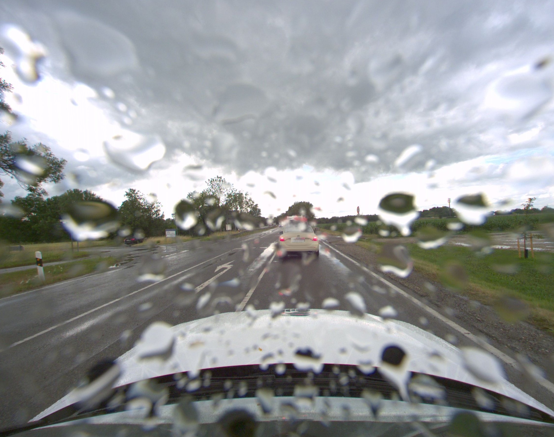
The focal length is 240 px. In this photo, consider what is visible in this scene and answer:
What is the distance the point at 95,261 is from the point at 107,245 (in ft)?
119

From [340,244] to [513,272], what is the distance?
9.25 meters

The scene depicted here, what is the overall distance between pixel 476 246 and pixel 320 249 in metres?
12.5

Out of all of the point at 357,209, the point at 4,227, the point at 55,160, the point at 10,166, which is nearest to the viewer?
the point at 10,166

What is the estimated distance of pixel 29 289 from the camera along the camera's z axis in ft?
22.9

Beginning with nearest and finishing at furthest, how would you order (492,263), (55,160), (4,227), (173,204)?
(492,263), (55,160), (173,204), (4,227)

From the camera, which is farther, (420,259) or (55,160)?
(55,160)

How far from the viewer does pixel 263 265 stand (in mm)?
8370

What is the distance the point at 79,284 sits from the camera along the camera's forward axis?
22.8 ft

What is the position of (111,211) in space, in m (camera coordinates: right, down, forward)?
(-39.65, -1.74, 59.03)

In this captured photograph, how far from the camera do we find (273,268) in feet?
32.3

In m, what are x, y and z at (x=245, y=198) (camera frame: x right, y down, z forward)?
(-8.10, -5.17, 63.23)

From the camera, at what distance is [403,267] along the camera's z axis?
7783 millimetres

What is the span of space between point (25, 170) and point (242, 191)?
39335 mm

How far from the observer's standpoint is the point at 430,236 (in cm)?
2626

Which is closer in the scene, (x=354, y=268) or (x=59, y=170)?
(x=354, y=268)

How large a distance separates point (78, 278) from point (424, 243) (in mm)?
20820

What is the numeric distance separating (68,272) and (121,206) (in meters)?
47.0

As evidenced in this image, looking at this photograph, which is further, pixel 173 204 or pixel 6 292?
pixel 173 204

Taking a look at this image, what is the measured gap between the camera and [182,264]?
10.0 metres

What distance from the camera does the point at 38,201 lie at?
51843 millimetres

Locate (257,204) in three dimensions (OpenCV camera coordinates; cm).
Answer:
(-512, -376, 6640)

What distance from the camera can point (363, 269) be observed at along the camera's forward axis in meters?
7.25
